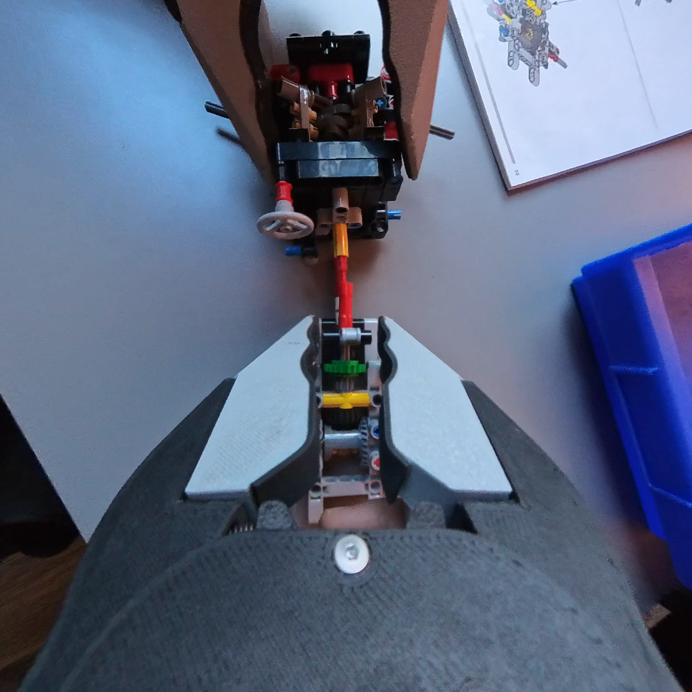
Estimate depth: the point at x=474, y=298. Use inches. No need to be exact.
In camera coordinates, the point at x=474, y=298 has a depth of 8 inches.
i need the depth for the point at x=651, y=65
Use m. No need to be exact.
Measured from the camera, the point at x=651, y=65 is 0.21 metres away.
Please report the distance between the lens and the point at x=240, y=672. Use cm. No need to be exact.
Seen from the camera, the point at x=240, y=672 lies at a depth of 4 centimetres.
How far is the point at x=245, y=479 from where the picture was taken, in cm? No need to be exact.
Along the camera's viewing axis, the point at x=245, y=479 is 7 centimetres out.
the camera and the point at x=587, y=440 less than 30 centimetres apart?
Yes
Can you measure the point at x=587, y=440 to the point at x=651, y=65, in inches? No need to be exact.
The real-world distance between the point at x=587, y=440 and the point at x=651, y=65 is approximately 10 inches.
